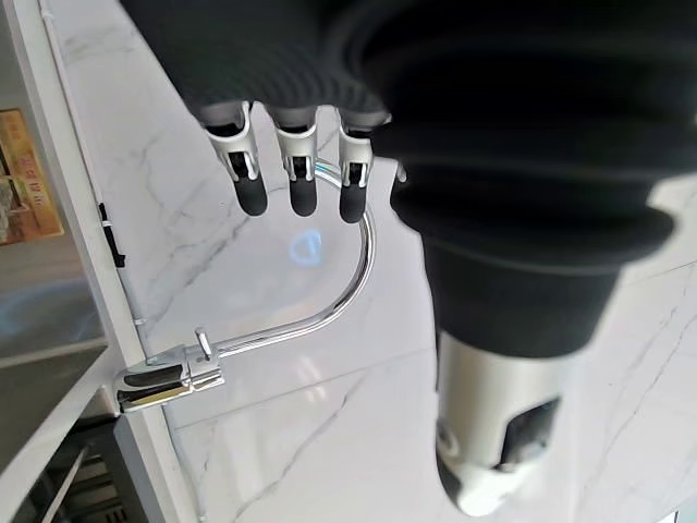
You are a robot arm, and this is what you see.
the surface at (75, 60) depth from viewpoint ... 38 cm
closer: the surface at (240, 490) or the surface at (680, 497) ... the surface at (240, 490)
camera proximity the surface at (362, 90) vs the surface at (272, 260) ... the surface at (362, 90)
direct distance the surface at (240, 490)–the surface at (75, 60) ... 63 cm
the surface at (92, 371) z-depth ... 30 cm
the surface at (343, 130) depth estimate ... 12 cm
